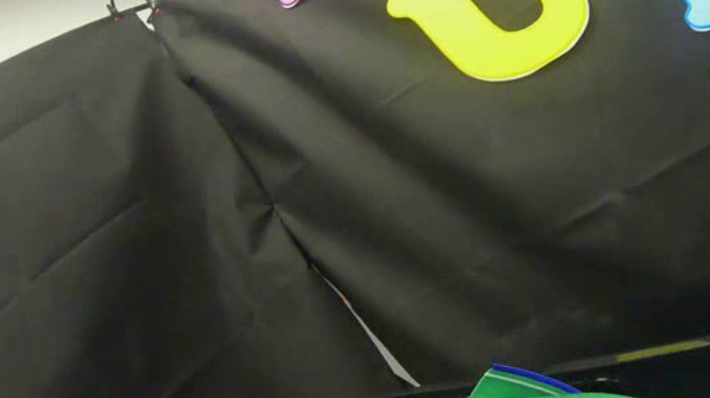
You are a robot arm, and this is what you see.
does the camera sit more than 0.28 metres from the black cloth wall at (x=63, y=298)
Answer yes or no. yes
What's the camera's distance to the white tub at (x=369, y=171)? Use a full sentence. This photo doesn't show any white tub.
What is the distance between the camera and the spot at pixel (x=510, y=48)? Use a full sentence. From the lens, the spot at pixel (x=510, y=48) is about 0.693 metres away.
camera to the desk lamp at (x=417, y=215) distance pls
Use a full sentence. I can't spot any desk lamp.
